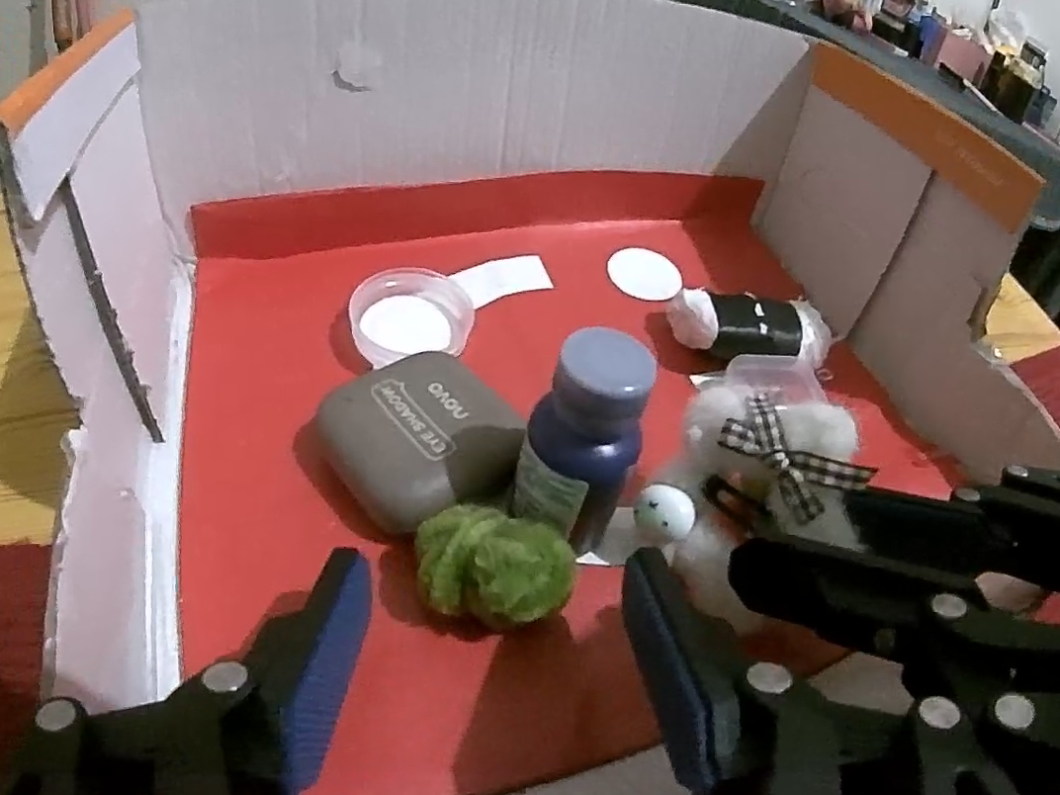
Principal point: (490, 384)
> camera frame is x right, y down, z forward. where is the fuzzy green plush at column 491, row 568, in millimeters?
(-1, 33, 122)
> Find the grey pouch in the camera frame (x right, y down, z forward) and report its coordinates in millimeters.
(-19, 8, 152)
> What is the 3D position of the blue bottle relative to the camera, given as x, y, z in millimeters with axes x right, y down, z forward?
(19, 5, 125)
